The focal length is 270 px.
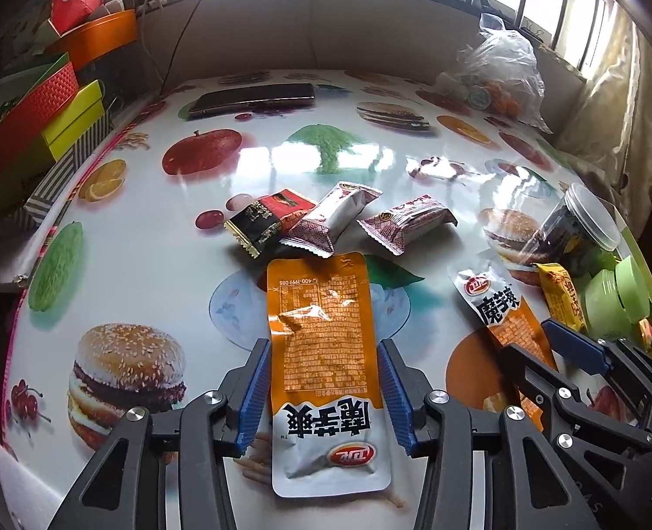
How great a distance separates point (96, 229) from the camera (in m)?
0.164

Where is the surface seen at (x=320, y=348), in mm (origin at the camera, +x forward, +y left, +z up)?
(120, 2, -38)

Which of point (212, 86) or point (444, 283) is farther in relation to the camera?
point (212, 86)

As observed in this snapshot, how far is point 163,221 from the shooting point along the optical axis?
171 mm

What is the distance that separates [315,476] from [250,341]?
0.241 feet

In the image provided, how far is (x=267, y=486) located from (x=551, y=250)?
27.1 cm

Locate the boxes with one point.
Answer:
(60, 104)

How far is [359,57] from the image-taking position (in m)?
0.416

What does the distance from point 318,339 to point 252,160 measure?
6.54 inches

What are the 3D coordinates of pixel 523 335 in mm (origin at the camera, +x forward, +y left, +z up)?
(129, -123, -42)

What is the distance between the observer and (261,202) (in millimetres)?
158

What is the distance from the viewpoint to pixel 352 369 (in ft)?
0.380

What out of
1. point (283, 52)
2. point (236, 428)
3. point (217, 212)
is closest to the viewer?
point (236, 428)

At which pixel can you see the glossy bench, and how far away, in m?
[280, 155], 0.220 m

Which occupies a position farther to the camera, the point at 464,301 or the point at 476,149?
the point at 476,149

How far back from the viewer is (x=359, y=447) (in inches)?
3.86

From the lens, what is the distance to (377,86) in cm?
36.1

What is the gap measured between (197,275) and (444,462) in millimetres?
152

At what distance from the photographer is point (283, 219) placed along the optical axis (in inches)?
6.09
